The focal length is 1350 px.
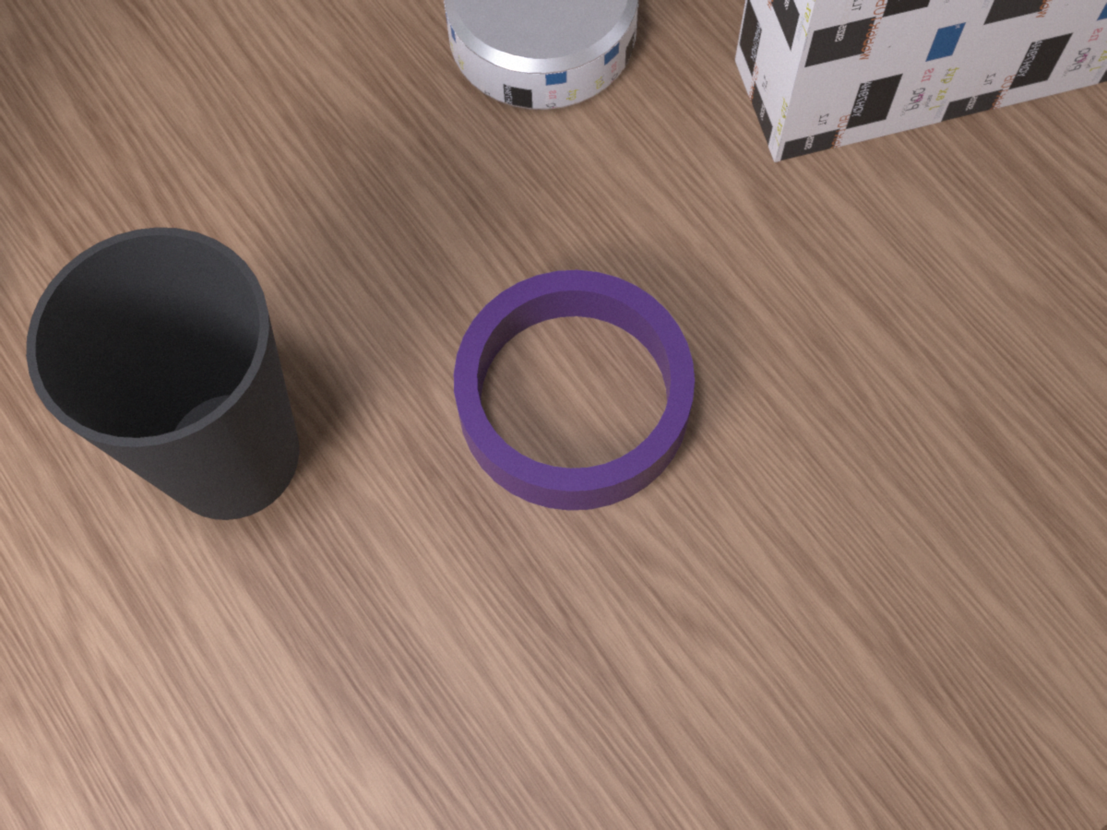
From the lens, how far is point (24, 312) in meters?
0.57

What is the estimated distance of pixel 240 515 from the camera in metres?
0.53

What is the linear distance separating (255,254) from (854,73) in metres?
0.26

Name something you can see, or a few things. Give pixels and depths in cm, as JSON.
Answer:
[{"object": "cup", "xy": [168, 367], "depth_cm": 51.9}]

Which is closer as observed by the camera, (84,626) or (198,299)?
(198,299)

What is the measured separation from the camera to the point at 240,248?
0.58 metres

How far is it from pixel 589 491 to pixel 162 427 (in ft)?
0.56

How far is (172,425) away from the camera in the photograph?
21.33 inches

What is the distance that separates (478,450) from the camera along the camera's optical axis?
52.2cm

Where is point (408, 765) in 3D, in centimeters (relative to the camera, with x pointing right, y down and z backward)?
(-5.4, 12.9, -49.8)

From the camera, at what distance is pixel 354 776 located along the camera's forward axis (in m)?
0.50

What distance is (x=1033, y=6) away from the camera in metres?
0.53

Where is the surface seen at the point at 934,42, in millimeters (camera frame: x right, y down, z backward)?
(152, -148, -538)

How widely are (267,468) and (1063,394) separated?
1.044 ft

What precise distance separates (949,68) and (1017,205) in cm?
6.8

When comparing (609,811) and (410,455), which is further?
(410,455)

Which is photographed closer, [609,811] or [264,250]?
[609,811]

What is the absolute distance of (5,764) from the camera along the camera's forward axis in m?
0.50
